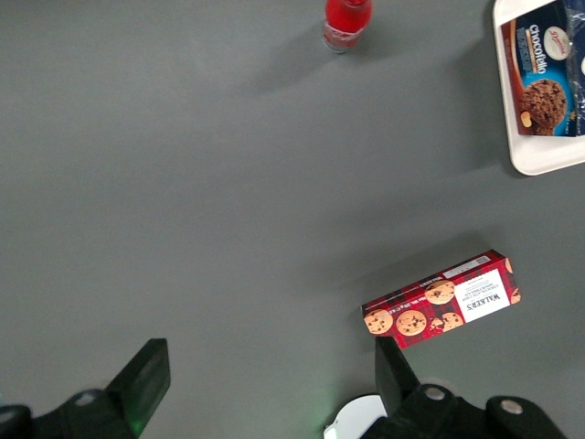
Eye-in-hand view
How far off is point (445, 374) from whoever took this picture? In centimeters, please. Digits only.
58.1
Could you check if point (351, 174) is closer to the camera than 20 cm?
no
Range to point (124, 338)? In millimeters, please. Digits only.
570
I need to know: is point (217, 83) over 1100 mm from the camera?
no
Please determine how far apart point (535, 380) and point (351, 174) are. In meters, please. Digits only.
0.465
